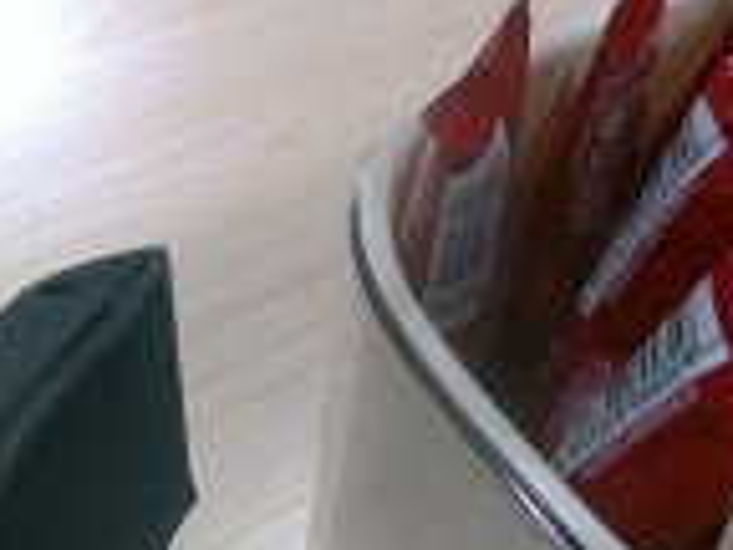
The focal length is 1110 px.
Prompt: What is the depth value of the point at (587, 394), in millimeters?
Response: 152

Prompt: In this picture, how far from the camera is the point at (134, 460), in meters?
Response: 0.089

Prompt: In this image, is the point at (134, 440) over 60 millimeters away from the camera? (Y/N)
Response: Y

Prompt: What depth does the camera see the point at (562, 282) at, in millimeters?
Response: 158

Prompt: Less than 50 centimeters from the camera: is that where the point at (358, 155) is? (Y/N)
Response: Y

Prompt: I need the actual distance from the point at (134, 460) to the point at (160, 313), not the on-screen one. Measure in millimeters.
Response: 12

